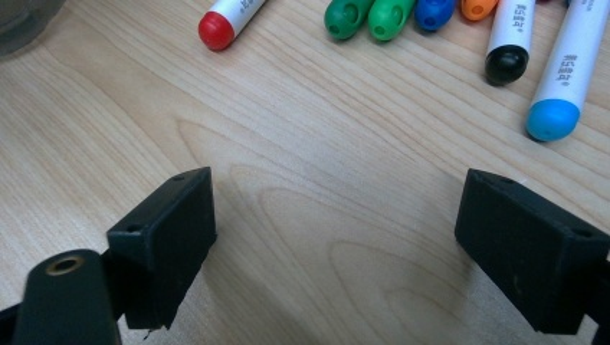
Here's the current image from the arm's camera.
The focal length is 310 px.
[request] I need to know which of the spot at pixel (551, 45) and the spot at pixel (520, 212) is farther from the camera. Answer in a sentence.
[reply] I think the spot at pixel (551, 45).
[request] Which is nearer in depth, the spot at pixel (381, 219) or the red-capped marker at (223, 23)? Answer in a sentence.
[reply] The spot at pixel (381, 219) is closer to the camera.
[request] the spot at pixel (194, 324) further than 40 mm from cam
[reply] yes
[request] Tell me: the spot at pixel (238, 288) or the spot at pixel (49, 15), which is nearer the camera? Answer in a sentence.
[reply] Pretty sure it's the spot at pixel (238, 288).
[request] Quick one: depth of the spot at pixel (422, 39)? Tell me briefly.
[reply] Looks like 144 mm.
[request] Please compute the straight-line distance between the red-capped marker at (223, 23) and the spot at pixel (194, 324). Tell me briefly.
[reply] Best guess: 115 mm.
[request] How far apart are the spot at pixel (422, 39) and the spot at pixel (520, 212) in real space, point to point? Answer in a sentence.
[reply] They're about 105 mm apart.
